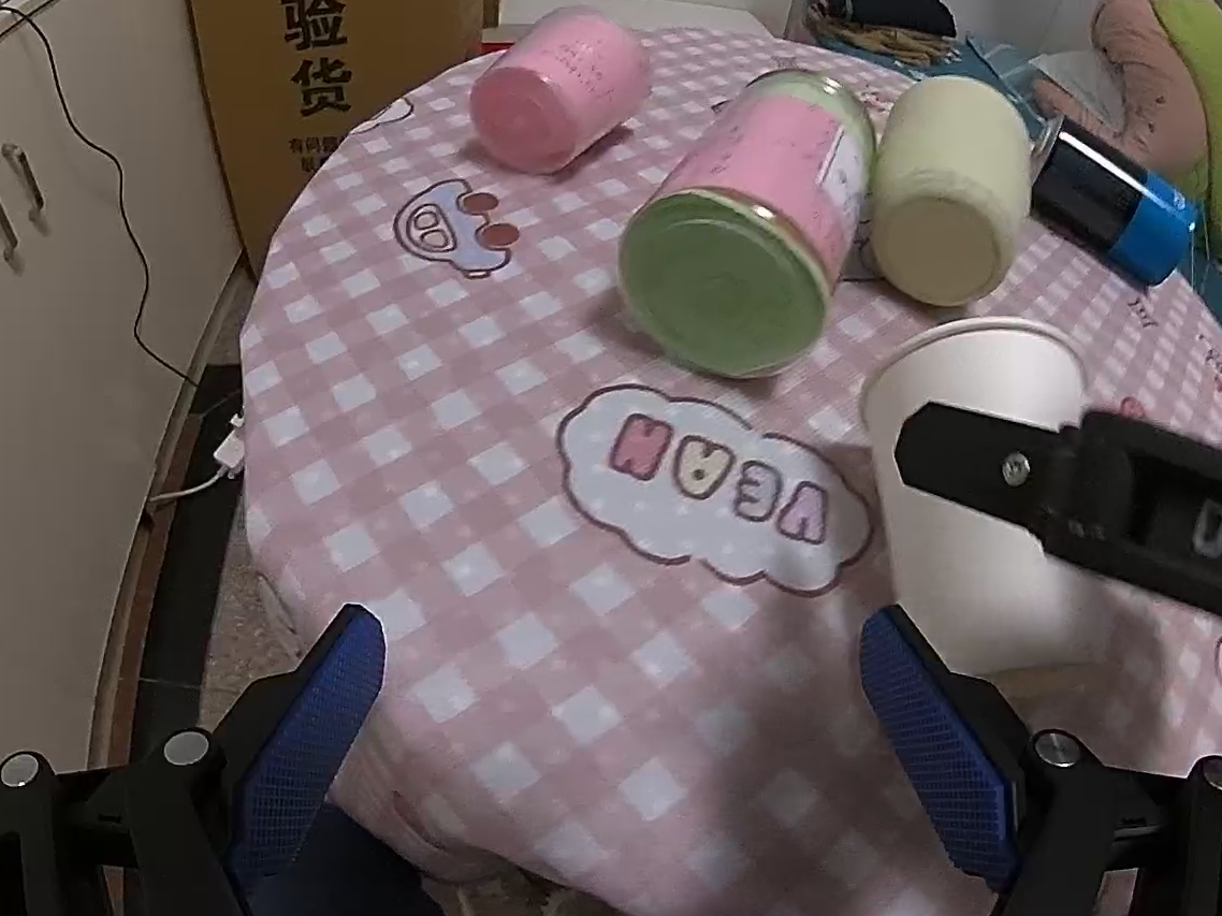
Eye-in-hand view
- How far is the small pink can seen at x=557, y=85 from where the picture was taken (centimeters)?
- 24.7 centimeters from the camera.
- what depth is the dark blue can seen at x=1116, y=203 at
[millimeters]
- 299 millimeters or so.
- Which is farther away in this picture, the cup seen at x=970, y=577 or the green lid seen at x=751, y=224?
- The green lid sits farther back.
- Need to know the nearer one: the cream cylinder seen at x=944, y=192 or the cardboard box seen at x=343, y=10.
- Pretty sure it's the cream cylinder.
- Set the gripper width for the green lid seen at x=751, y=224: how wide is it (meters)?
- I'd estimate 0.066 meters.
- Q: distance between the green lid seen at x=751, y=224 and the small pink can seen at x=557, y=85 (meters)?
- About 0.128 meters apart.
